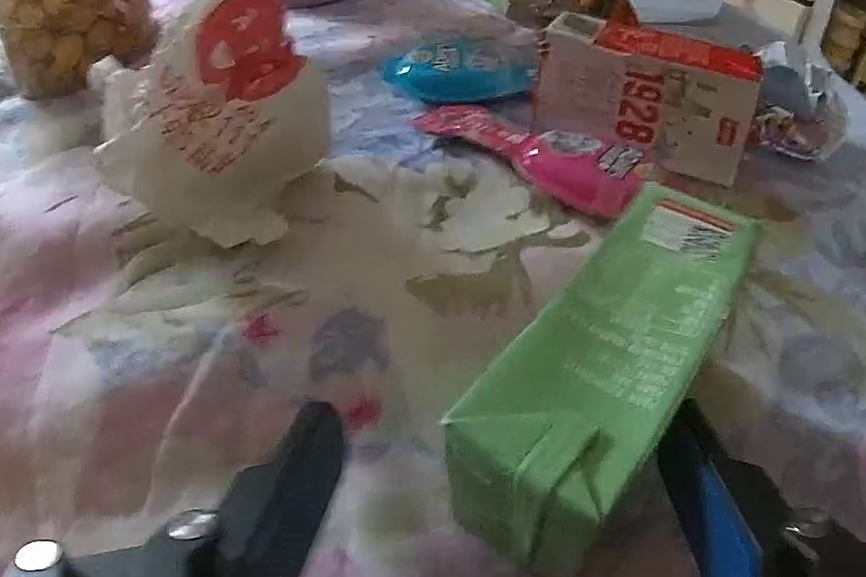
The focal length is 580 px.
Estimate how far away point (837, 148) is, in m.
0.241
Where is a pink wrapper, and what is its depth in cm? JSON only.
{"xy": [550, 156], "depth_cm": 19.0}
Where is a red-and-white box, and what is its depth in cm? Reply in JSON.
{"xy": [649, 95], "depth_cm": 19.6}
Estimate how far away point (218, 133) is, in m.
0.144
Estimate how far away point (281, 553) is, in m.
0.076
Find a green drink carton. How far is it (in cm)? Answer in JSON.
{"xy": [606, 369], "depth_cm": 10.1}
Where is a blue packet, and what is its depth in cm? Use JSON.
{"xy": [456, 67], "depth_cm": 23.3}
